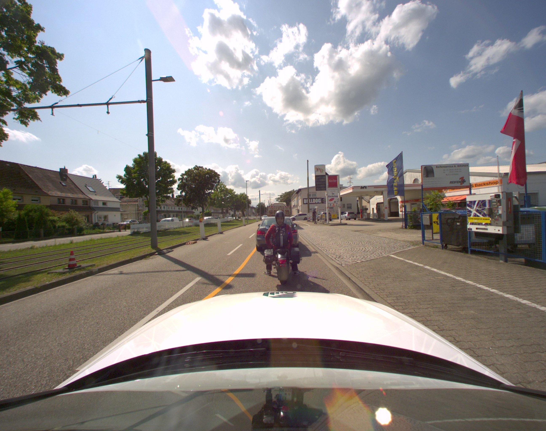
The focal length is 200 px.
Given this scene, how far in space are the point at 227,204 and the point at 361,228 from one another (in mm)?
51678

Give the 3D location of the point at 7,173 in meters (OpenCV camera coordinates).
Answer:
(-36.24, -5.35, 27.47)

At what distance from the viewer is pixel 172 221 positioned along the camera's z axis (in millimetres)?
29026

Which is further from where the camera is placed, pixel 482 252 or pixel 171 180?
pixel 171 180

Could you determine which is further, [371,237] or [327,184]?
[327,184]

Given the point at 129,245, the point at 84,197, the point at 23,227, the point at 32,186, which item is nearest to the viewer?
the point at 129,245

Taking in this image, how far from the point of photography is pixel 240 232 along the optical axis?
18319mm

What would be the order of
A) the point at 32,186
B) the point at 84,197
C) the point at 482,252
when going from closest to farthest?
the point at 482,252, the point at 32,186, the point at 84,197

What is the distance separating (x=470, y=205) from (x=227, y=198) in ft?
185

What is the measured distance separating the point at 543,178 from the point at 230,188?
5901 cm

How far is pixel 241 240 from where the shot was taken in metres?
12.9

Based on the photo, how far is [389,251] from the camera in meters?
7.27

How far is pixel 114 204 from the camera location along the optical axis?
4157 centimetres

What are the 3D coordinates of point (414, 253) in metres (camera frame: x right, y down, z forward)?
(4.53, 1.28, 6.75)

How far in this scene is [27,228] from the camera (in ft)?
62.6

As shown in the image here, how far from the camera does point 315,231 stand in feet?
54.3

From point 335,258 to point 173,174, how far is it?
2663cm

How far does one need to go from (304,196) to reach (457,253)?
43.6 meters

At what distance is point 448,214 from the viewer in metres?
7.02

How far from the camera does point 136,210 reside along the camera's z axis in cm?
4827

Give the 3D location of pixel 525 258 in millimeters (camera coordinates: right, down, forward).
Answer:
(6033, 1073, 4962)

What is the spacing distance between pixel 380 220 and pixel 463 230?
25.4 m

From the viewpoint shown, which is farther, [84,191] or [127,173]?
[84,191]
